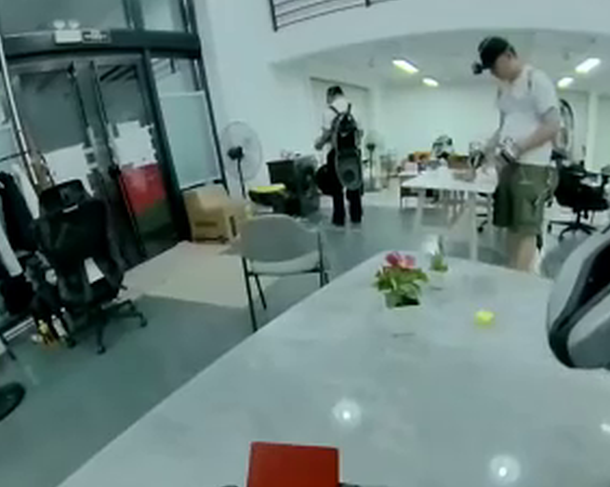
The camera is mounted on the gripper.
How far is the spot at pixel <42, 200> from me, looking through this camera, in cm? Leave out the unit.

169.8

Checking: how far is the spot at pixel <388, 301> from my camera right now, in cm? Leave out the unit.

57.6

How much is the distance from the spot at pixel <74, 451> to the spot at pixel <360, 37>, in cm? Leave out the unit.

549.0

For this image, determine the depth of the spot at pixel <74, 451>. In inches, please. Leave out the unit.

44.6

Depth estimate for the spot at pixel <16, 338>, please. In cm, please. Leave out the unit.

232.3

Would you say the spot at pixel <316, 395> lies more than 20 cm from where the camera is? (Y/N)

Y

